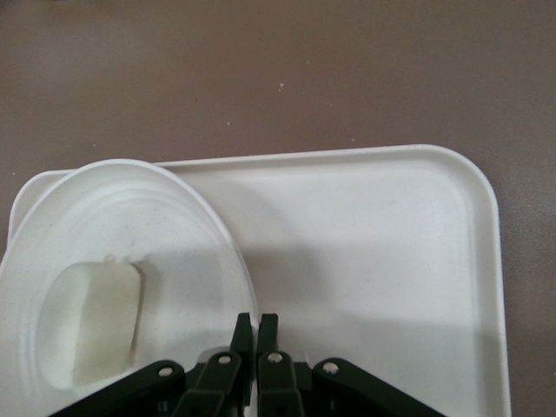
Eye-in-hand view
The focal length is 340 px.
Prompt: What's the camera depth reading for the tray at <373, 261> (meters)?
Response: 0.174 m.

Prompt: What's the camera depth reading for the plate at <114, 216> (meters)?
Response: 0.194 m.

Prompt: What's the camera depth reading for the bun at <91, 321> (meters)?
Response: 0.167 m.

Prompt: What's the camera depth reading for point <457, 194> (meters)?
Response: 0.166 m.

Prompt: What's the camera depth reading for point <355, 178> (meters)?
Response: 0.181 m.

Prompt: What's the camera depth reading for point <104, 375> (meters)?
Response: 0.172 m.

